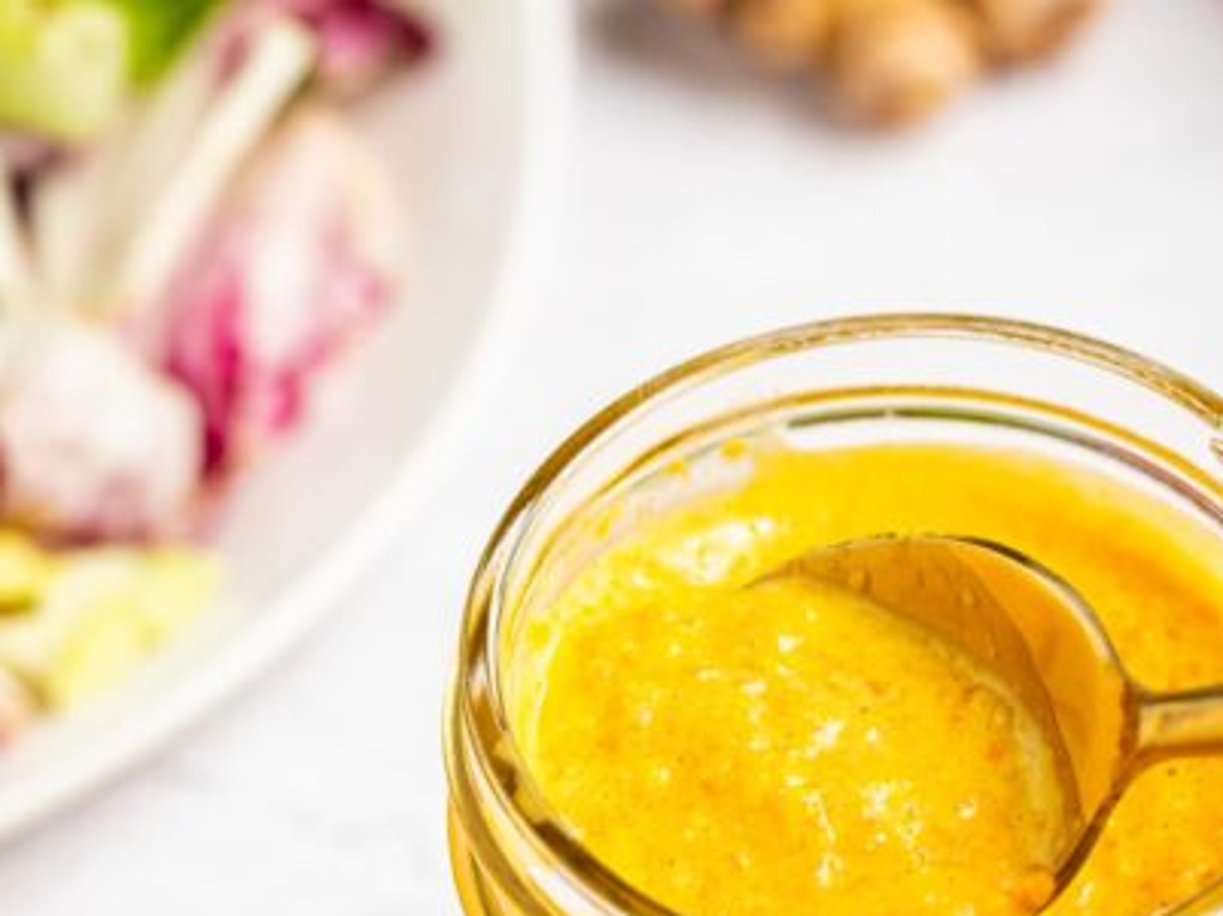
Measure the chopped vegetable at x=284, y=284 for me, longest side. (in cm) About 4.1 centimetres.
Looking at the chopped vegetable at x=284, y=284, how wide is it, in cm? 2.1 centimetres
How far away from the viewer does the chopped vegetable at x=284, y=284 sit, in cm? Looks like 51.6 centimetres.
